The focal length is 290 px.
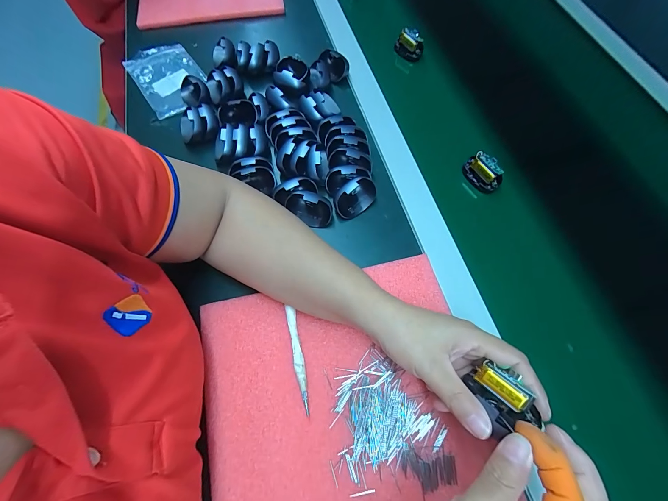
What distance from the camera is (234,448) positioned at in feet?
0.883

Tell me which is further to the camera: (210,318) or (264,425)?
(210,318)

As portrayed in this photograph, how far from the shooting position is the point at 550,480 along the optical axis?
0.176 m

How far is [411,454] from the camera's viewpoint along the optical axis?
0.266 meters

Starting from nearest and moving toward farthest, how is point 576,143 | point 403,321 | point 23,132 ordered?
point 23,132 → point 403,321 → point 576,143

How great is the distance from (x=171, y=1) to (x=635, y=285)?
115.9cm

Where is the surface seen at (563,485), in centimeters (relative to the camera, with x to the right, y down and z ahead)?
(13.4, 13.7, 17.1)

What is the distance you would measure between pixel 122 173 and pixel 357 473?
1.012 ft

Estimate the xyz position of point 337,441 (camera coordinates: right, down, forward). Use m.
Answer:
(0.003, 0.176, 0.270)

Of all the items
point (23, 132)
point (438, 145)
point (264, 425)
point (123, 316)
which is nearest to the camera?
point (23, 132)

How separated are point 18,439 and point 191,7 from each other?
81.9 centimetres

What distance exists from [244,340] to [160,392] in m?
0.108

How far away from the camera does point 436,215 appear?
38.0 cm

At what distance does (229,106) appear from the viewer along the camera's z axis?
16.71 inches

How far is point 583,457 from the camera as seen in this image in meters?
0.182

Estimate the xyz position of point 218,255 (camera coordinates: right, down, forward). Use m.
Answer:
(-0.119, 0.005, 0.303)

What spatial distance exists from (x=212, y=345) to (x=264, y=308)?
63mm

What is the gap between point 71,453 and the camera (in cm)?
15.2

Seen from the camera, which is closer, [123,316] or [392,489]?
[123,316]

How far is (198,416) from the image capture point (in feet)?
0.748

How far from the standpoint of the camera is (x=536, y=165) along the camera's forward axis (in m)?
0.629

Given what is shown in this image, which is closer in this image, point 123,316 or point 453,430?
point 123,316

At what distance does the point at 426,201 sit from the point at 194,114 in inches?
13.45
